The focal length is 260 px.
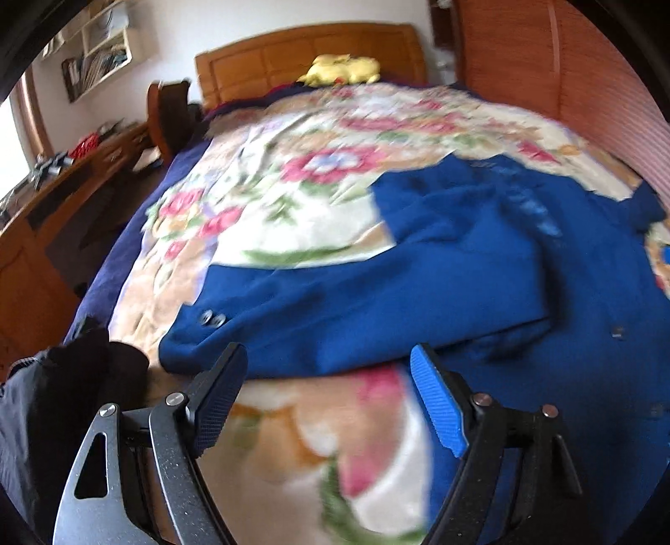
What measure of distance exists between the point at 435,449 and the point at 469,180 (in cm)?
34.2

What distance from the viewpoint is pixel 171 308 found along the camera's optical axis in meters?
0.244

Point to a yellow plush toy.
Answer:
(342,69)

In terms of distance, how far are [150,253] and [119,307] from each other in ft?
0.353

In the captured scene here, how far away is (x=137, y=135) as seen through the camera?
1.021 m

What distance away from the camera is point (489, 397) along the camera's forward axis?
6.7 cm

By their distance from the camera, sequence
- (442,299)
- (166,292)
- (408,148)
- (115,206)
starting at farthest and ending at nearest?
(115,206) → (408,148) → (166,292) → (442,299)

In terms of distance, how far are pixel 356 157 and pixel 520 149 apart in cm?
41.3

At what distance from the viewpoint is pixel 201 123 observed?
100.5cm

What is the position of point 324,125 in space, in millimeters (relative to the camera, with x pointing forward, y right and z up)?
(662, -10, 457)

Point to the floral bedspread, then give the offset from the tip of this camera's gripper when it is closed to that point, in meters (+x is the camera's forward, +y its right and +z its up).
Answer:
[271, 201], offset (0.229, -0.082, 0.152)

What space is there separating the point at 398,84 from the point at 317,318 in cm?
147.9

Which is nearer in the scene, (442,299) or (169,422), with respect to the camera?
(169,422)

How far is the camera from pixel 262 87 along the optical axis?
3.731 ft

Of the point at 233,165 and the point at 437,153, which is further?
the point at 233,165

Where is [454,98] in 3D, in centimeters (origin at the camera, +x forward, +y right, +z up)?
(87.3, 59.0, 85.3)

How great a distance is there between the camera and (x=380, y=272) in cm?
18.0

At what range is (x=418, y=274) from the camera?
0.574 feet

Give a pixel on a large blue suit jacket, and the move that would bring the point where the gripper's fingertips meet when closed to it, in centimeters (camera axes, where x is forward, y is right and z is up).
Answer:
(459, 272), offset (3.7, 9.5, 4.1)

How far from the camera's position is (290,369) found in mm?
171
